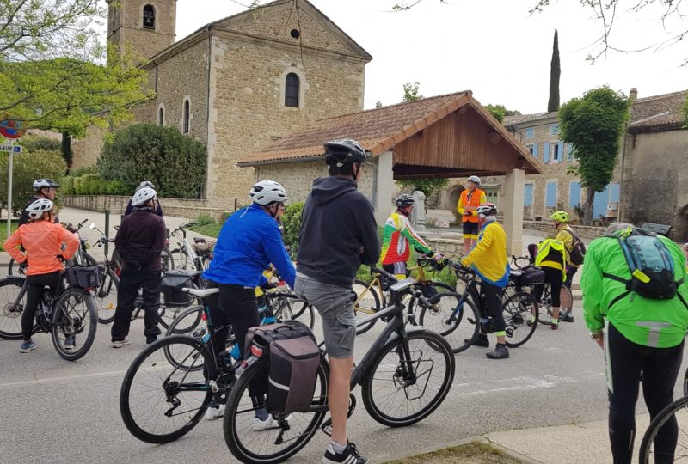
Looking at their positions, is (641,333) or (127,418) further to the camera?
(127,418)

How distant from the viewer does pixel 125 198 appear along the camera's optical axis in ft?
88.4

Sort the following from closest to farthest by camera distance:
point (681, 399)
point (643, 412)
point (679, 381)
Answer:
1. point (681, 399)
2. point (643, 412)
3. point (679, 381)

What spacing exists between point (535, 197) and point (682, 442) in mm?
44129

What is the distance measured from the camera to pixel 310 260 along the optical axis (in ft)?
12.3

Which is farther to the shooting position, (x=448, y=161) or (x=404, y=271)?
(x=448, y=161)

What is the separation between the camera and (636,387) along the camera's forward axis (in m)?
3.38

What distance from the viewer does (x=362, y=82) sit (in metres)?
34.2

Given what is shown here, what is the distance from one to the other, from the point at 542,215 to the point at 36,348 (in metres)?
42.9

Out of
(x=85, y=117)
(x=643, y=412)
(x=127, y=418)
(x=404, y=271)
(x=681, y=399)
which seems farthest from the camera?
(x=85, y=117)

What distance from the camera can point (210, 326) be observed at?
4414 millimetres

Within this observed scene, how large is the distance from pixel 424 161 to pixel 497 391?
11.7 metres

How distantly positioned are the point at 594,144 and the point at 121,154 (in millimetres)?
25466

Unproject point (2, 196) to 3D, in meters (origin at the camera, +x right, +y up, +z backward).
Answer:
(-11.36, 1.19, -20.42)

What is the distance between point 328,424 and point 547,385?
3.02 meters

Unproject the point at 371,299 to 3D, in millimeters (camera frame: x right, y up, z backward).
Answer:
(361, -900, -8195)

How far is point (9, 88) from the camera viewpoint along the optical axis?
12.9 metres

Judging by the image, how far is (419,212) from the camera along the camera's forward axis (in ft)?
68.0

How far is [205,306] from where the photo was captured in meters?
4.47

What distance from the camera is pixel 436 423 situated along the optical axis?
191 inches

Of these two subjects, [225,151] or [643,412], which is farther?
[225,151]

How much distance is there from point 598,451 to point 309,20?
1196 inches

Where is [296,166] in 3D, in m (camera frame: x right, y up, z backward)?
(-1.52, 2.09, -19.56)
